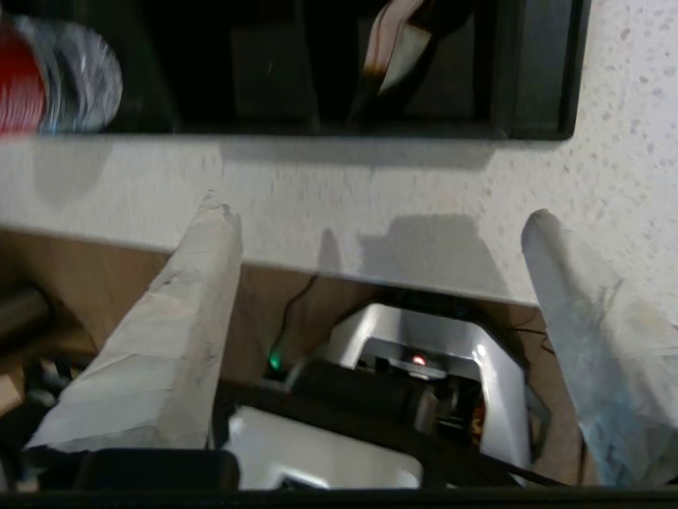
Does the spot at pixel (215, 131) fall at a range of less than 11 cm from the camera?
No.
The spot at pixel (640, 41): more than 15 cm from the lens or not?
Yes.
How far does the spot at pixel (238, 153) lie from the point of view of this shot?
31.0 cm.
